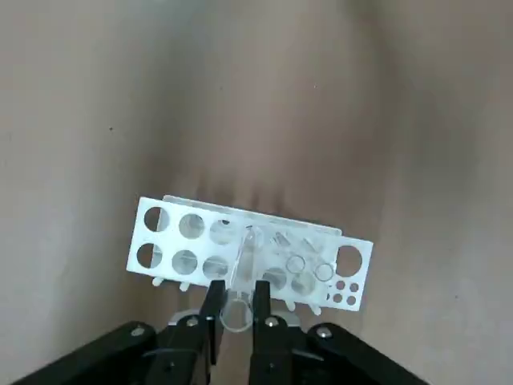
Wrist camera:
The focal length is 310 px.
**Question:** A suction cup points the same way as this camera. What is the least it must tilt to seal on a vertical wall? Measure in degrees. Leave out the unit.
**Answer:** 86

